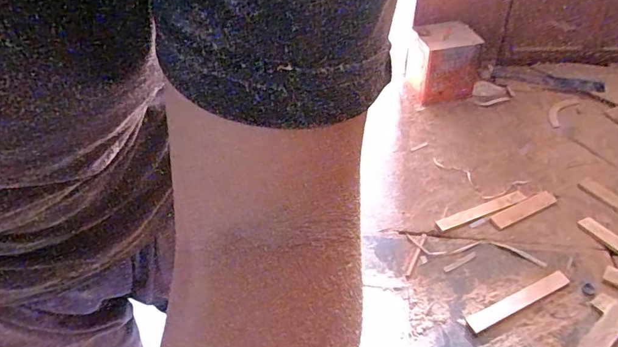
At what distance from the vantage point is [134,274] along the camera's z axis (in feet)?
1.595

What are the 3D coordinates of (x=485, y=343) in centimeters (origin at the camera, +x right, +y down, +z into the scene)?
(44.1, 42.7, 107.1)

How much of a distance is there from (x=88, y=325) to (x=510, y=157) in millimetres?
1387

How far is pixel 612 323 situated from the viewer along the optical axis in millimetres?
1025

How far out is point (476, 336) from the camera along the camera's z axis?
109.2cm

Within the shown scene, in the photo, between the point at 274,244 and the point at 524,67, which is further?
the point at 524,67

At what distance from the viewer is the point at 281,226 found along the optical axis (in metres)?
0.167

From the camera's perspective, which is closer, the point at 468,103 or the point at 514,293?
the point at 514,293

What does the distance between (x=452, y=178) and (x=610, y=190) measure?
1.479 ft

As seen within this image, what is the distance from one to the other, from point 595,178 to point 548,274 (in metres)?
0.353

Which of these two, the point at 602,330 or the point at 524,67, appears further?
the point at 524,67

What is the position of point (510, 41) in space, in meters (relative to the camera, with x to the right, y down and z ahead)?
(0.883, -0.578, 1.931)

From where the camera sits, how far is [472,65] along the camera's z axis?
6.108ft

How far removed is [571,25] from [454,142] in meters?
0.499

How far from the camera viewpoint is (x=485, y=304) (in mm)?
1149

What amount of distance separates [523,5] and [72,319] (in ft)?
6.263

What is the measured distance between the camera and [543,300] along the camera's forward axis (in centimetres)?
111.7

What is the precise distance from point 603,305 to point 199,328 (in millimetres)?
1208

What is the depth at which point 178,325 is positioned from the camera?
0.174 meters

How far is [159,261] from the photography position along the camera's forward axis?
495 mm

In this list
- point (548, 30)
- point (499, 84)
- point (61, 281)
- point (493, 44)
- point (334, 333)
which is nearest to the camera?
point (334, 333)

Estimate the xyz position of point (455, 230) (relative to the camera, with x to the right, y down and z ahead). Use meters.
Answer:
(0.466, 0.181, 1.373)

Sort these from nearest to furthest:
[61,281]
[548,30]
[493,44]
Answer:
1. [61,281]
2. [548,30]
3. [493,44]
